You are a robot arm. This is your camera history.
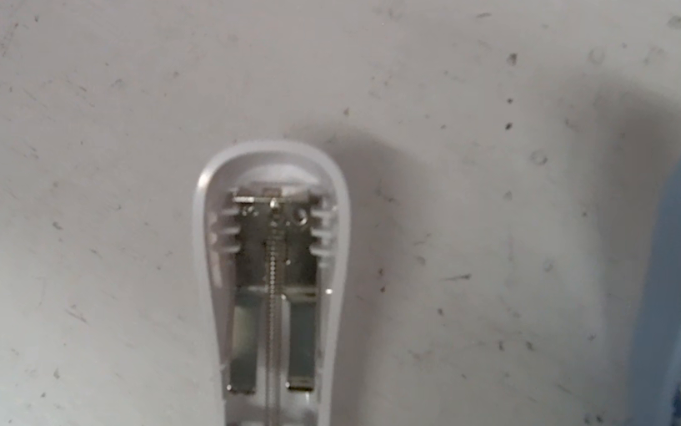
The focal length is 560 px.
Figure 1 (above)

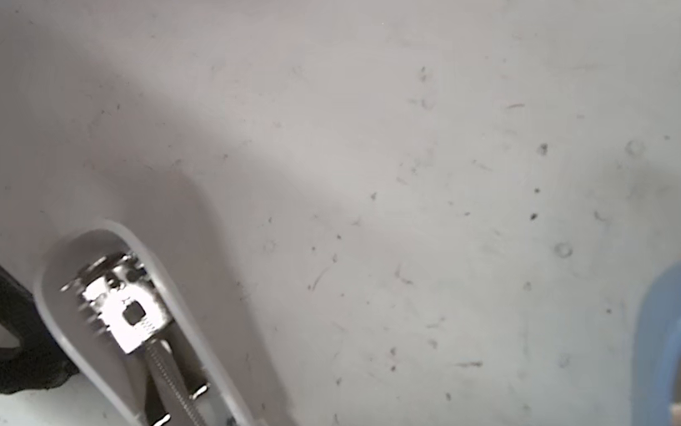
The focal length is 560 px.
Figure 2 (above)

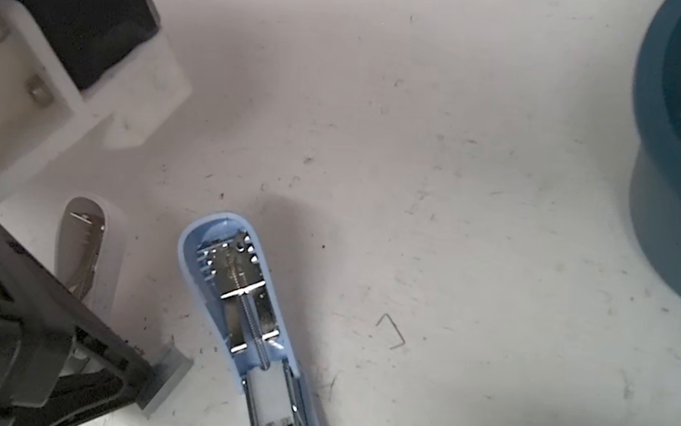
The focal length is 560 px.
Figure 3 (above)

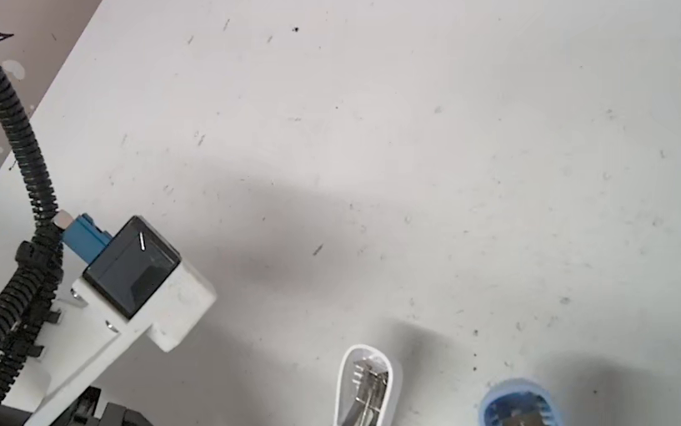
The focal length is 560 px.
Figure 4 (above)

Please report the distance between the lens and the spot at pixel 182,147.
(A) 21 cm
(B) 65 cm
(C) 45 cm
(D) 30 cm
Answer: C
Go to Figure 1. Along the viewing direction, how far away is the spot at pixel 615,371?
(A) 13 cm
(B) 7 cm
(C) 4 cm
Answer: A
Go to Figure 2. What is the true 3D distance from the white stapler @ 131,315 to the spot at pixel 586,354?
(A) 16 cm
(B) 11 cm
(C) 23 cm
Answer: B
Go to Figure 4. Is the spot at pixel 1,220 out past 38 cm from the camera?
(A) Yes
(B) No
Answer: A
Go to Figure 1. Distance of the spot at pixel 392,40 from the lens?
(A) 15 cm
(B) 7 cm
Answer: A
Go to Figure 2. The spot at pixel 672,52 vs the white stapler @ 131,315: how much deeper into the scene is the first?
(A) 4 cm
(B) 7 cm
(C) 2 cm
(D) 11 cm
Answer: C
